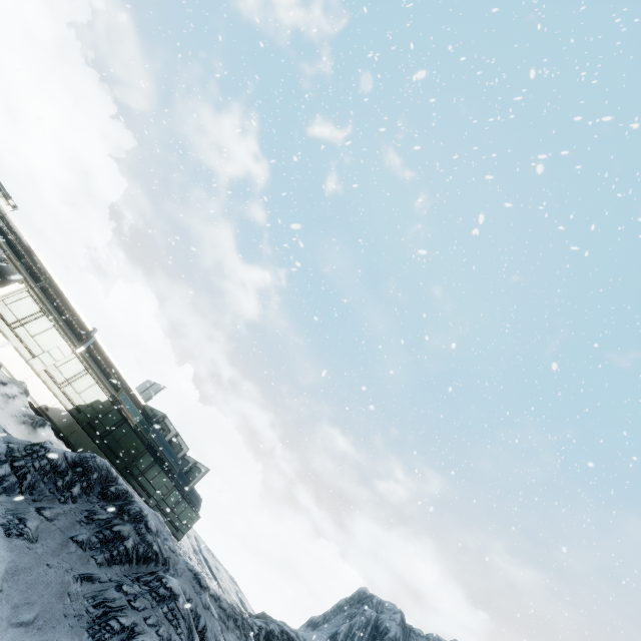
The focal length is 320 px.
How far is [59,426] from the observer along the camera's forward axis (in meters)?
16.4

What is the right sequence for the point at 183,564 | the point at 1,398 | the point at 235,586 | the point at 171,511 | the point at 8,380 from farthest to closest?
the point at 235,586 > the point at 171,511 > the point at 8,380 > the point at 1,398 > the point at 183,564

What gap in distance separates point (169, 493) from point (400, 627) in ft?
81.9

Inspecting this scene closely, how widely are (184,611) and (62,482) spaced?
2.43 metres

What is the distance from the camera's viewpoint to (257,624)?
12.2 meters

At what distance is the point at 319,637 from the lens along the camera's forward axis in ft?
93.3

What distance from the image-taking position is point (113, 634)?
3238mm

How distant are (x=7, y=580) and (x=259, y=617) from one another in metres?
15.4

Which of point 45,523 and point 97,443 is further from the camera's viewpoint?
point 97,443

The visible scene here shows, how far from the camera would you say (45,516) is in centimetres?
395

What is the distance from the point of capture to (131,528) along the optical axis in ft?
15.7

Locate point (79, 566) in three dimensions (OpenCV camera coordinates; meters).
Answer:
(-2.84, 2.90, 3.78)

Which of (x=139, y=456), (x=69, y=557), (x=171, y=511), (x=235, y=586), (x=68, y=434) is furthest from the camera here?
(x=235, y=586)

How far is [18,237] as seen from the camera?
16781mm

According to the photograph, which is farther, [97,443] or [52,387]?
[97,443]

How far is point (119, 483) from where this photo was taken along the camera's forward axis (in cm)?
546

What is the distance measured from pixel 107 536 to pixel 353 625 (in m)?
34.0

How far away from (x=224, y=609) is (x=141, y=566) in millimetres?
2759

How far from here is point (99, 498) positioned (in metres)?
4.88

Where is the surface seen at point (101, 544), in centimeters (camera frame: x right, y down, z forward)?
(-292, 298, 427)

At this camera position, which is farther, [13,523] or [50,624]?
[13,523]

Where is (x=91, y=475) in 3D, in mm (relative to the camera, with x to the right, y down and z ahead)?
(-3556, 2405, 4980)

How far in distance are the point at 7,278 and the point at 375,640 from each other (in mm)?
36859
